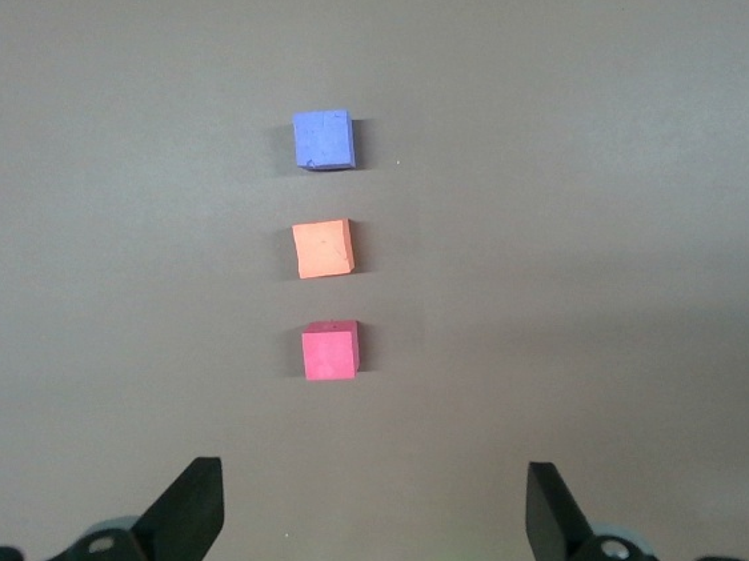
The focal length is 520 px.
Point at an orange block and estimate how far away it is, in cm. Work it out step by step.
Position in the image: (324, 249)
Edges: (296, 252), (352, 245)
Size in the image = √((352 − 296)² + (252 − 245)²) = 56 px
Actual size ≈ 6.4 cm
Distance from the camera = focal length × actual size ÷ size in the image = 520 × 6.4 ÷ 56 = 59.4 cm
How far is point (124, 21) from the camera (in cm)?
61.0
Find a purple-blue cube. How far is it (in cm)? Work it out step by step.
Position in the image: (324, 141)
Edges: (322, 111), (326, 170)
Size in the image = √((326 − 322)² + (170 − 111)²) = 59 px
Actual size ≈ 6.4 cm
Distance from the camera = focal length × actual size ÷ size in the image = 520 × 6.4 ÷ 59 = 56.4 cm
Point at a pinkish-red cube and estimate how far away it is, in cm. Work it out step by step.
Position in the image: (329, 351)
Edges: (303, 352), (359, 349)
Size in the image = √((359 − 303)² + (352 − 349)²) = 56 px
Actual size ≈ 6.7 cm
Distance from the camera = focal length × actual size ÷ size in the image = 520 × 6.7 ÷ 56 = 62.2 cm
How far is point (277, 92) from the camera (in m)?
0.624
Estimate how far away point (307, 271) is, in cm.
59.9
